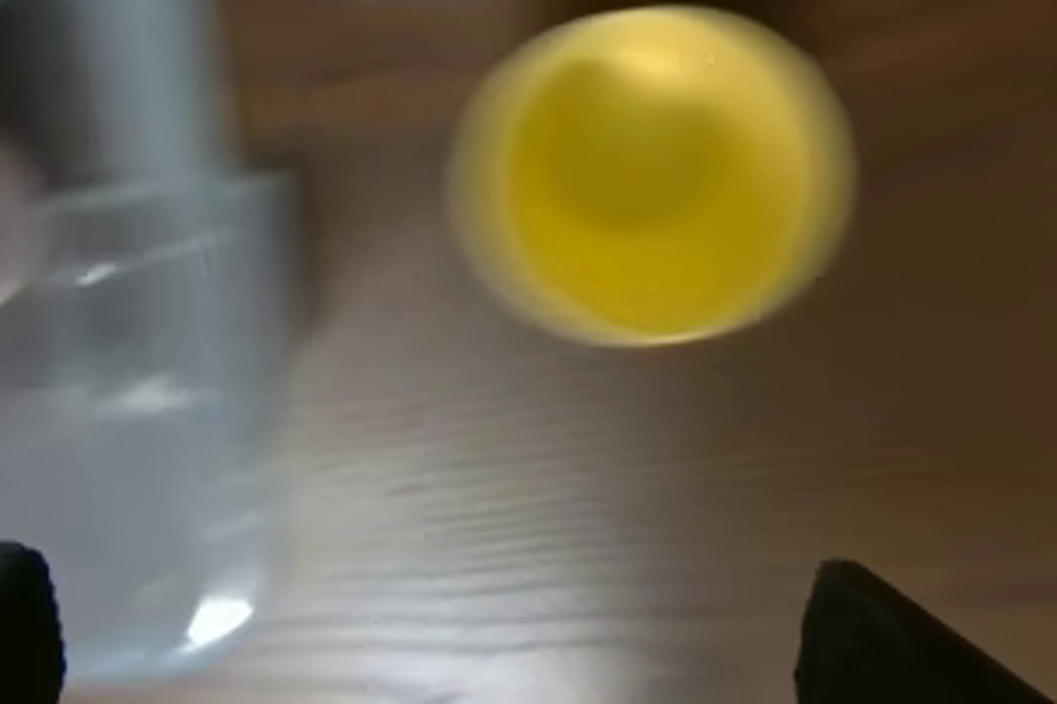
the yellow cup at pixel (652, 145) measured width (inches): 3
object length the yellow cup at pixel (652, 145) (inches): 5
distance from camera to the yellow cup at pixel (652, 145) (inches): 10
